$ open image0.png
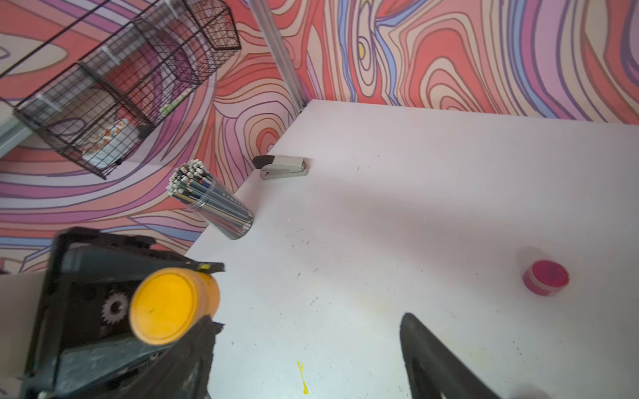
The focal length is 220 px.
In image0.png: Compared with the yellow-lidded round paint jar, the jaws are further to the right in the image.
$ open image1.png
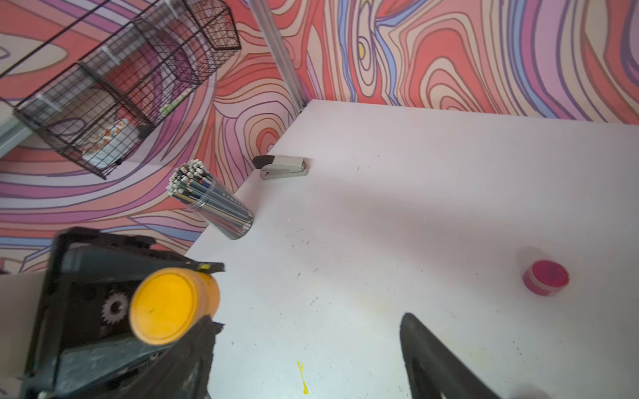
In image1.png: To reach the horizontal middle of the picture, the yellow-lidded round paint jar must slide right.
